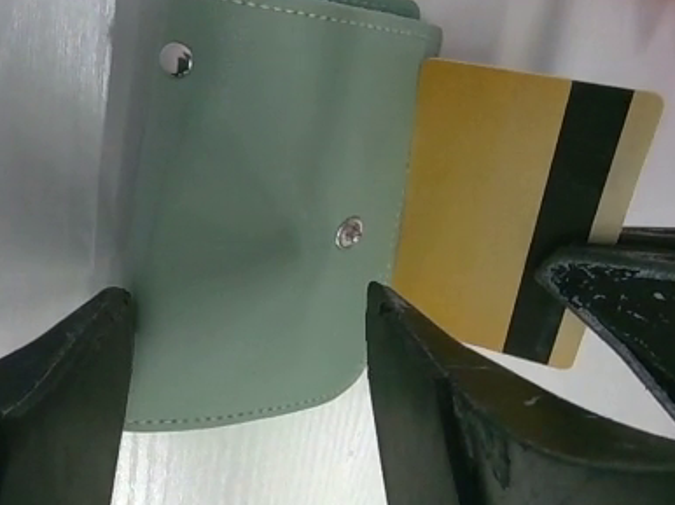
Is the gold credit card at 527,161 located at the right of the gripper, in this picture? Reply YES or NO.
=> YES.
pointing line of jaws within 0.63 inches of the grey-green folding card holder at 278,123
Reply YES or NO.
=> NO.
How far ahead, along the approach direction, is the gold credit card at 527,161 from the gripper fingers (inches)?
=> 1.4 inches.
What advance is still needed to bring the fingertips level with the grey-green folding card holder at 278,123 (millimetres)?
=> 30 millimetres.
